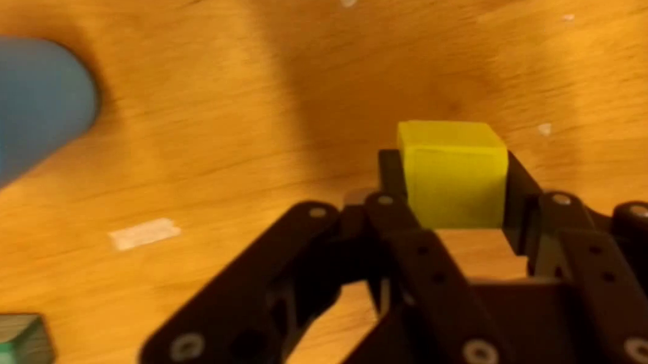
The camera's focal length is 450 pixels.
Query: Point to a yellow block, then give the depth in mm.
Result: x=457, y=187, 150 mm
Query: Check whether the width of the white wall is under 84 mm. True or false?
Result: I can't spot any white wall.
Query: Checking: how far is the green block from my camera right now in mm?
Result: roughly 271 mm
